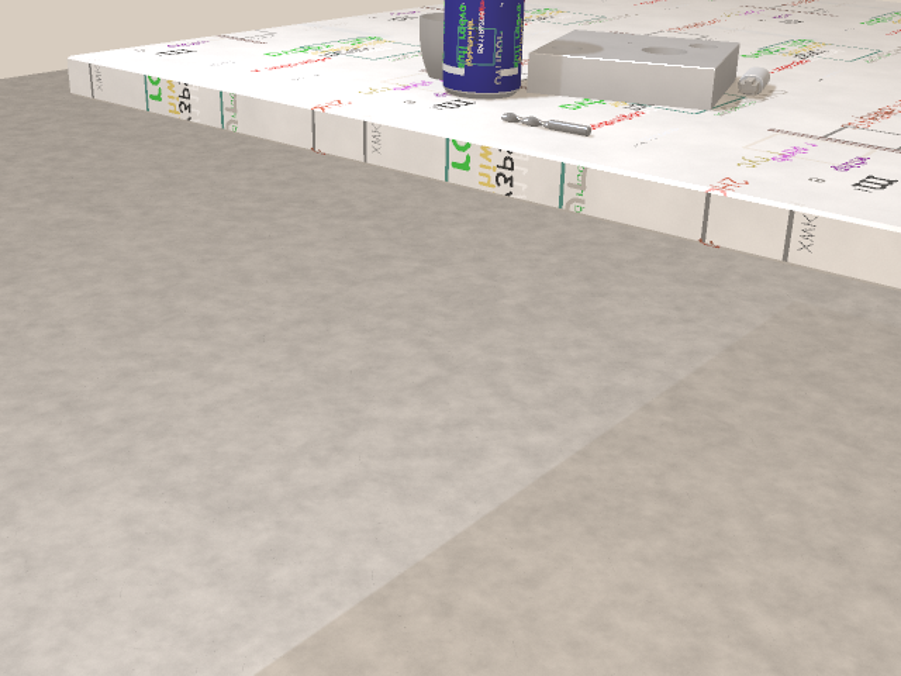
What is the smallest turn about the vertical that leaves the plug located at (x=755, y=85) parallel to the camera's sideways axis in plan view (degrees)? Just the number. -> 69
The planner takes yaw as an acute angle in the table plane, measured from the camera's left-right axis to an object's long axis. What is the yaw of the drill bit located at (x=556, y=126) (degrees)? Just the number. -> 36
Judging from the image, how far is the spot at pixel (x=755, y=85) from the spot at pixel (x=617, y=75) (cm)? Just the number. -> 9.8
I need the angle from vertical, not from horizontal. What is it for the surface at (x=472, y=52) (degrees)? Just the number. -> 0
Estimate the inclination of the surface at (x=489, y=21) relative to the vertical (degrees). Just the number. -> 0
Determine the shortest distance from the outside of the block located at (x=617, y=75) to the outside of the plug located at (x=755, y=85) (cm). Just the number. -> 0.8
